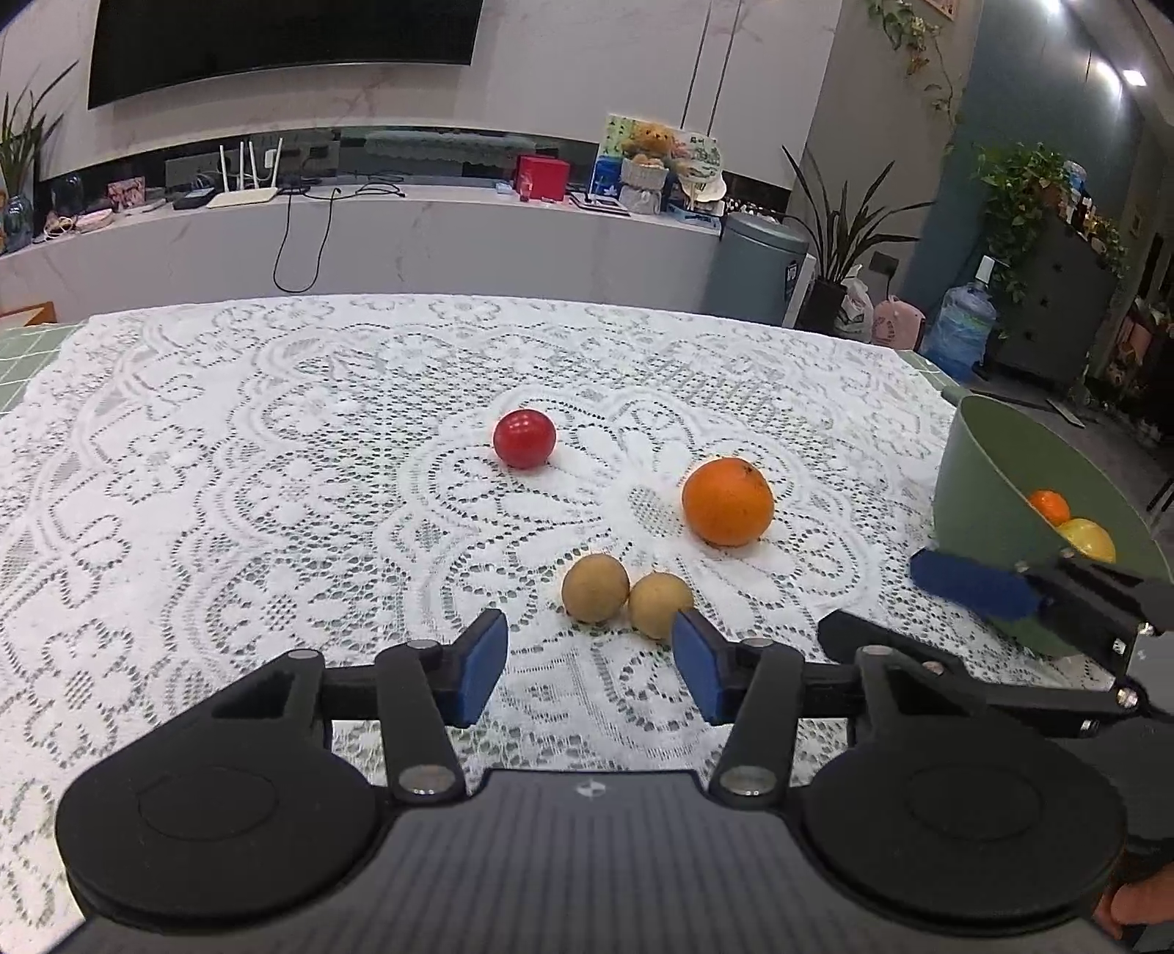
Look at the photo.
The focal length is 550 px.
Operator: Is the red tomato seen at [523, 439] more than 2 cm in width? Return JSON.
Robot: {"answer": true}
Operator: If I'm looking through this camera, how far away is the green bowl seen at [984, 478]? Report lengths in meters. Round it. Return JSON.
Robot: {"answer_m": 0.23}
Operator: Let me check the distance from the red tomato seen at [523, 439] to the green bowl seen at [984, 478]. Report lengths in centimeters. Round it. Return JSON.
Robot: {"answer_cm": 24}
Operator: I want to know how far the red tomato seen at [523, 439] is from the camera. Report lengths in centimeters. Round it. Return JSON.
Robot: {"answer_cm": 27}
